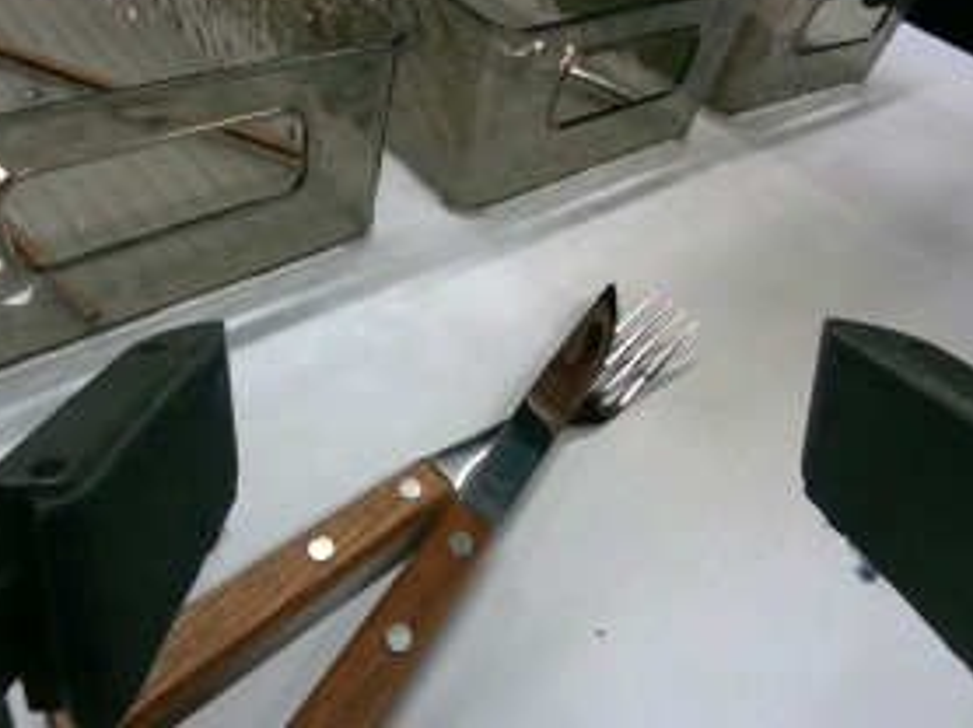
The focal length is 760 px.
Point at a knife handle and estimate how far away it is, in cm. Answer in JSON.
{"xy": [414, 603], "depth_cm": 16.9}
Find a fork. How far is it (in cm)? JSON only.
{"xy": [243, 621], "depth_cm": 16.1}
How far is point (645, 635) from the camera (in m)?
0.19
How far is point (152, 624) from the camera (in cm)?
7.5
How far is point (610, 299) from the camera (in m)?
0.26
